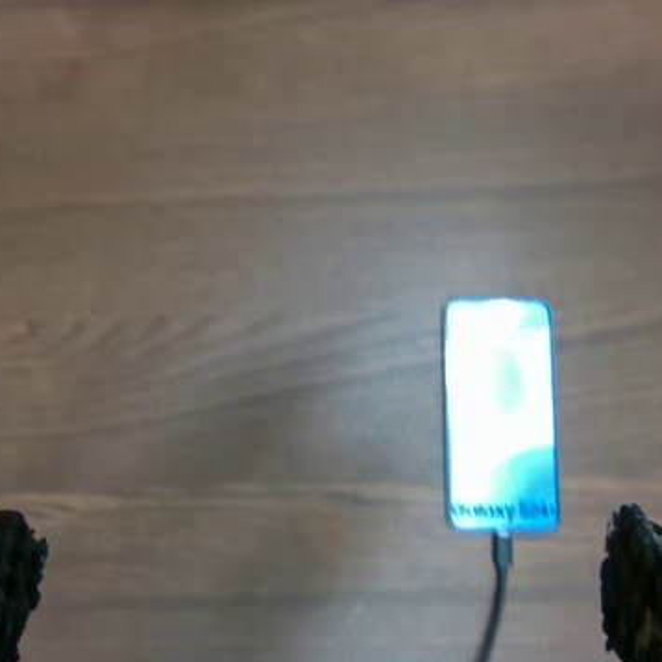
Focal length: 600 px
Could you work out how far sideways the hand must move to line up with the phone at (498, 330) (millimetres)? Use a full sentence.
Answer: Relative to the jaws, the side-to-side position of the phone is 118 millimetres right.
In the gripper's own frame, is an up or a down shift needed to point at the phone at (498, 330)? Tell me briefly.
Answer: Move the gripper down.
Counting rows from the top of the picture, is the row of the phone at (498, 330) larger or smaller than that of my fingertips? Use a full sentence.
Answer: The row number is smaller for the phone at (498, 330).
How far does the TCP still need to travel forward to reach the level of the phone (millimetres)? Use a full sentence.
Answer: The axial distance from the jaws to the phone is 308 millimetres.
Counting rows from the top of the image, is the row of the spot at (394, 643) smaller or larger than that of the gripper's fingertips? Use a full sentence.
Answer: The row number is larger for the spot at (394, 643).
